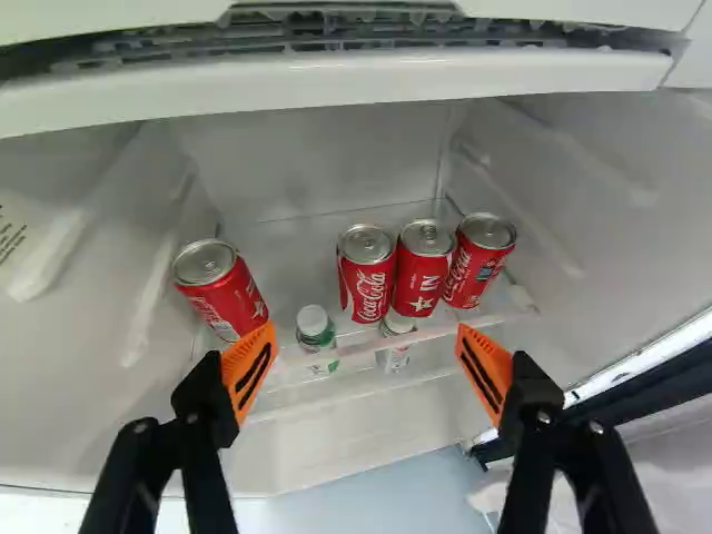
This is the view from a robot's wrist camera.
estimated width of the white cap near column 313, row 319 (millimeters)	40
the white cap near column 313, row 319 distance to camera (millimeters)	346
